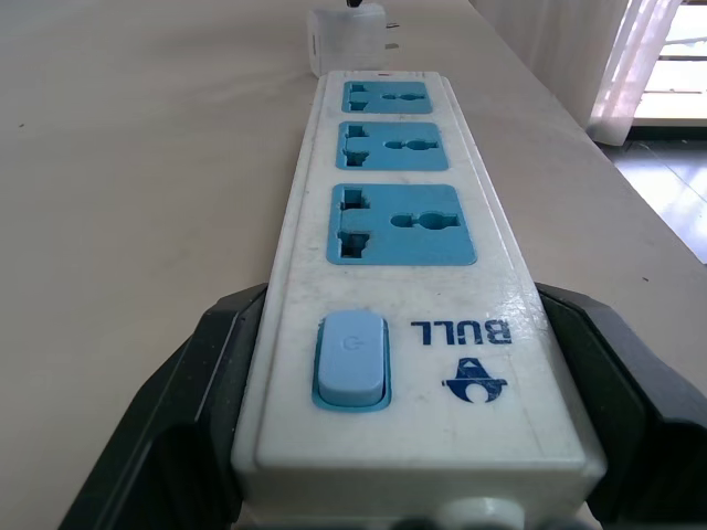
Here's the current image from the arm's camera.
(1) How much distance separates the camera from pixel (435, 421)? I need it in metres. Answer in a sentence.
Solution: Relative to the camera, pixel (435, 421) sits at a depth of 0.067 metres.
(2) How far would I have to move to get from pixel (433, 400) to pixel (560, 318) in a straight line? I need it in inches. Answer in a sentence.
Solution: The distance of pixel (433, 400) from pixel (560, 318) is about 1.2 inches.
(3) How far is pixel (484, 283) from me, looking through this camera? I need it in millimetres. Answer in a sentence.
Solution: Looking through the camera, pixel (484, 283) is about 89 millimetres away.
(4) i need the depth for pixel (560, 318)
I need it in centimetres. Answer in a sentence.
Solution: From where the picture was taken, pixel (560, 318) is about 7.9 centimetres away.
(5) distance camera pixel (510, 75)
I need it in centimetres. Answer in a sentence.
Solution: Pixel (510, 75) appears at a camera distance of 29.2 centimetres.
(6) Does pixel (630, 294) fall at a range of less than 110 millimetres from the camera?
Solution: no
